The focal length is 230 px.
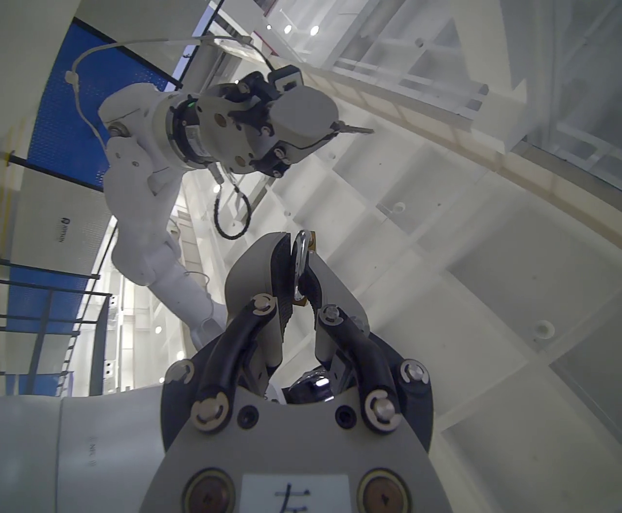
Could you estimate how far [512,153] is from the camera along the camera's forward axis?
123.52 inches

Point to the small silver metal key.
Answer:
(357,129)

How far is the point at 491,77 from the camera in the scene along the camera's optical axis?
2773mm

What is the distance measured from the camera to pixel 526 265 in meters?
3.000

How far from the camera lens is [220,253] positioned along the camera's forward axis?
20.728 ft

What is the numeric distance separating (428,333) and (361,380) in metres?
4.053

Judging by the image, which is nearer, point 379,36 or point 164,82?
point 164,82

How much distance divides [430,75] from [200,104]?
550.6 centimetres

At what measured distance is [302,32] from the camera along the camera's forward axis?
5.371 meters

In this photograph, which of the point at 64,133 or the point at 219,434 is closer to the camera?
the point at 219,434

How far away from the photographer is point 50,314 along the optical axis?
3.180 m

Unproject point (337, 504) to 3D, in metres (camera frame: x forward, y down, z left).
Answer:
(0.045, 0.052, -0.007)

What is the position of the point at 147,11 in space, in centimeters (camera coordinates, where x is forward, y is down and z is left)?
(167.8, -199.6, 126.3)

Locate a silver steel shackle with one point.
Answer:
[300,260]

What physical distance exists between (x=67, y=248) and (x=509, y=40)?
577.1 cm

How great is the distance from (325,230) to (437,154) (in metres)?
2.529

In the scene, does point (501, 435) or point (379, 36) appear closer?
point (501, 435)

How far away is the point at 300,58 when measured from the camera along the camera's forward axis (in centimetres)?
535.3

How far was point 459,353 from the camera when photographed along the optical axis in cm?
311.0
